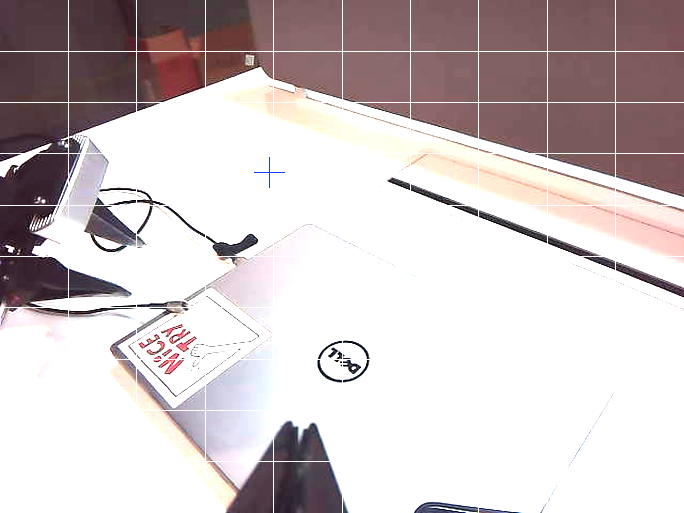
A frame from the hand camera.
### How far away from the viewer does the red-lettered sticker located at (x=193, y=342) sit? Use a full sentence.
The z-distance from the camera to the red-lettered sticker located at (x=193, y=342) is 397 millimeters.

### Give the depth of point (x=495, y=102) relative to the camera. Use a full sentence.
Point (x=495, y=102) is at a depth of 600 millimeters.

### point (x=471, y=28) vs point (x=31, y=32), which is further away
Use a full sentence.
Comparing how far point (x=471, y=28) and point (x=31, y=32) are from the camera, the farther is point (x=31, y=32).

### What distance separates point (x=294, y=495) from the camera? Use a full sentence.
From the viewpoint of this photo, point (x=294, y=495) is 90 millimeters away.

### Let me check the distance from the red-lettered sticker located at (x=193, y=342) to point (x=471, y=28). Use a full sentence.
The red-lettered sticker located at (x=193, y=342) and point (x=471, y=28) are 459 millimeters apart.

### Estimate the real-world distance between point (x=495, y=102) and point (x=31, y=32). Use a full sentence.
A string stretched from point (x=495, y=102) to point (x=31, y=32) would measure 2573 millimeters.

